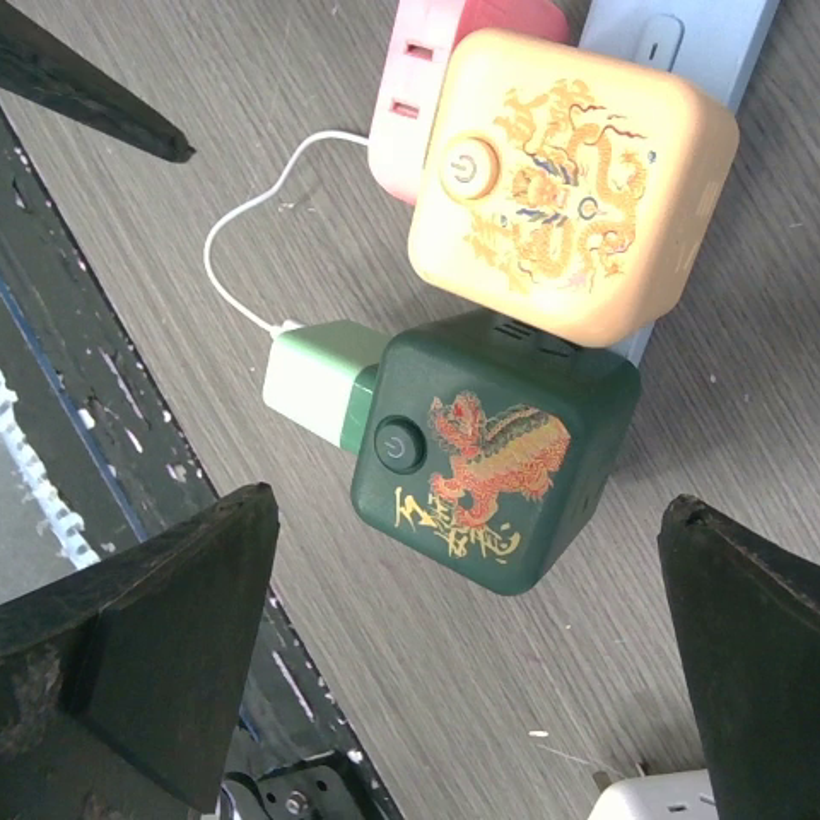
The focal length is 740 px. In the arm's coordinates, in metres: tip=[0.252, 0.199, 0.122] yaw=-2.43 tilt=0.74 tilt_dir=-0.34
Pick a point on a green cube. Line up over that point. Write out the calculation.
Green cube: at (491, 453)
Going straight down, the gripper lands at: (515, 468)
Gap right in the picture ≈ -0.007 m
Gap up in the picture ≈ 0.003 m
Picture right, in the arm's axes = (cos(yaw), sin(yaw)) = (cos(-2.43), sin(-2.43)) = (-0.757, -0.653)
Picture up, in the arm's axes = (-sin(yaw), cos(yaw)) = (0.653, -0.757)
Move = gap right * picture right + gap up * picture up = -0.007 * (-0.757, -0.653) + 0.003 * (0.653, -0.757) = (0.007, 0.002) m
Goal = tip + move = (0.252, 0.199) + (0.007, 0.002) = (0.259, 0.201) m
Length of the move = sqrt(0.007^2 + 0.002^2) = 0.007 m
Lined up already (within 0.02 m)? 0.007 < 0.02, so yes
